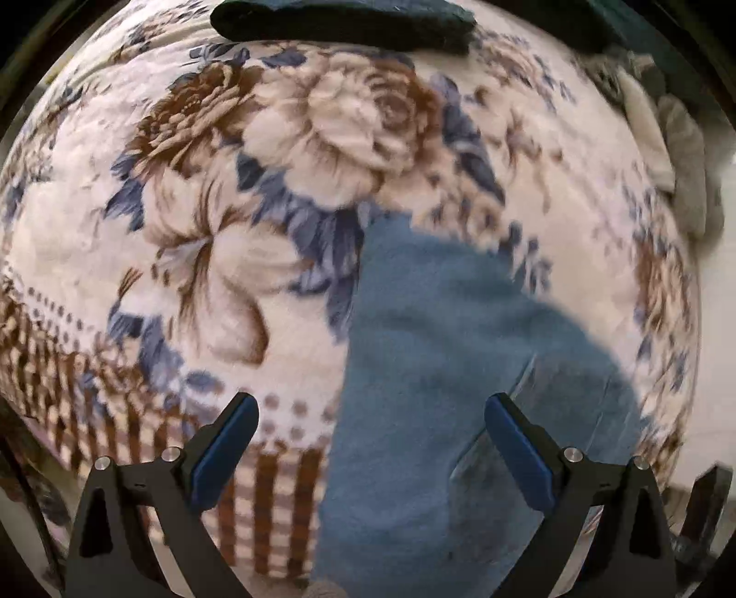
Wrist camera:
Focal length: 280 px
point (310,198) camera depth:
177 millimetres
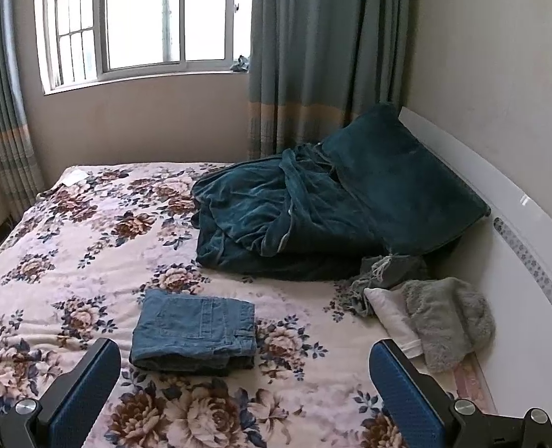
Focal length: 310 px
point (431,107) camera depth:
1255 millimetres
